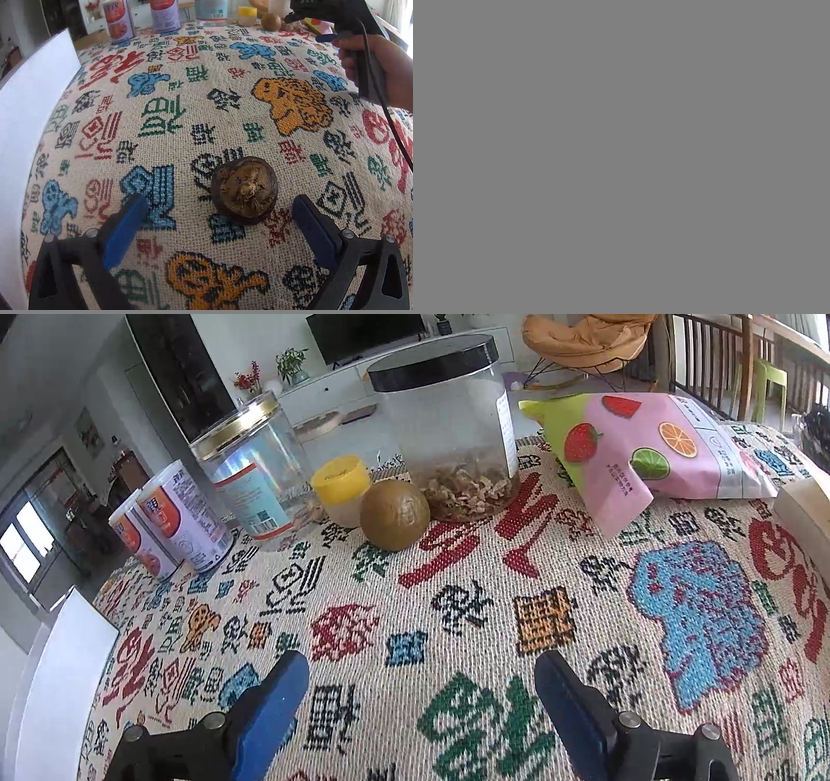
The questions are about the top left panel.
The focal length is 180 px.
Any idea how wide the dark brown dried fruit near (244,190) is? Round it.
approximately 4 cm
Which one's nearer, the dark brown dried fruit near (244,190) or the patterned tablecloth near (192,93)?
the dark brown dried fruit
